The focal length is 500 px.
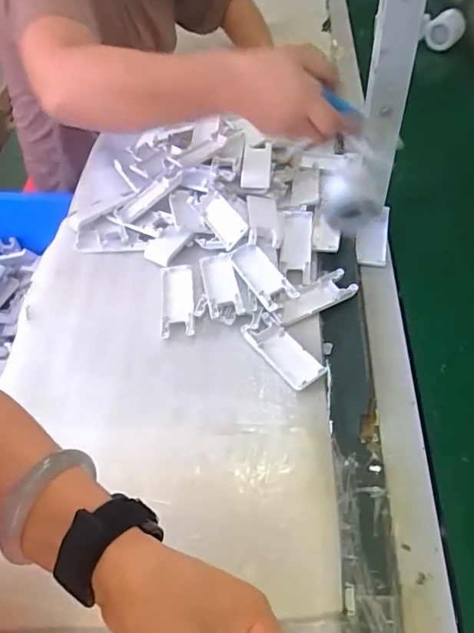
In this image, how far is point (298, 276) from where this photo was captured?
63.0 cm

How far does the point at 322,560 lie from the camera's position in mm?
411

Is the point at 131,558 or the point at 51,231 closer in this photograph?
the point at 131,558

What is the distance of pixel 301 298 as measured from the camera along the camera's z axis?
0.60 metres

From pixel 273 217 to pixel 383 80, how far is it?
20.5 cm

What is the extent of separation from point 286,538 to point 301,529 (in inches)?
0.62

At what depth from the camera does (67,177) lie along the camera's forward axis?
941mm

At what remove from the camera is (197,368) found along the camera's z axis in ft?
1.78

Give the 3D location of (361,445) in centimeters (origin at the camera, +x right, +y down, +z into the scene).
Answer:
(12.2, 12.6, 48.2)

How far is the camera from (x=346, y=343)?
55.5cm

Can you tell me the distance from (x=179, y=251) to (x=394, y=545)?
0.42m

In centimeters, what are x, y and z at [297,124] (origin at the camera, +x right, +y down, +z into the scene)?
(6.2, -19.6, 51.2)

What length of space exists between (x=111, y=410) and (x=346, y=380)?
0.836ft

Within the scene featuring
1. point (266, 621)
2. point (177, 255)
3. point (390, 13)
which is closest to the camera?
point (266, 621)

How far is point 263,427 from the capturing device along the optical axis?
19.13 inches

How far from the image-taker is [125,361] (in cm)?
56.2

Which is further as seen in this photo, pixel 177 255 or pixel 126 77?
pixel 177 255

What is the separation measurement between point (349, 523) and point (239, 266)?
315mm

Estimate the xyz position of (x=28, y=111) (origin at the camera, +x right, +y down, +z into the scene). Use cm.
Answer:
(-35.4, -34.9, 85.3)

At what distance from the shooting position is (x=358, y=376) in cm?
53.1

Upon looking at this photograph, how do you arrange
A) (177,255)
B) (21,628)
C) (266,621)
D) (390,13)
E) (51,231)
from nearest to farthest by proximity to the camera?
(266,621) < (21,628) < (390,13) < (177,255) < (51,231)

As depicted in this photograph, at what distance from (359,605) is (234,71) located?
0.49 metres
